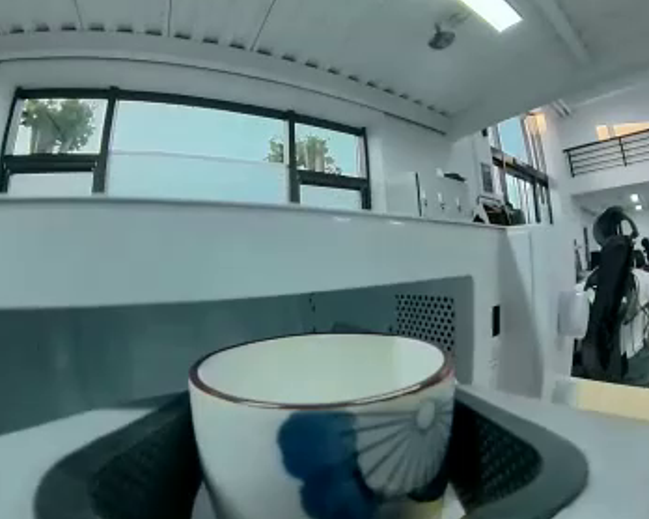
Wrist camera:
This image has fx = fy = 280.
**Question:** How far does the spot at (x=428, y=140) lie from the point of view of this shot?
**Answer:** roughly 127.1 inches

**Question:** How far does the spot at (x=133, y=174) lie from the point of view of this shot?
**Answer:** roughly 78.6 inches

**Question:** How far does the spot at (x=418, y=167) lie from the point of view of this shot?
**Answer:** roughly 122.4 inches

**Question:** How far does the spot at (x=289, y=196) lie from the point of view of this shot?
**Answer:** roughly 103.8 inches

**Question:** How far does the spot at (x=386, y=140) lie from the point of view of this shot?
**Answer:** roughly 115.3 inches

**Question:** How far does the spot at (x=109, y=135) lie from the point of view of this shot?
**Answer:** roughly 74.0 inches

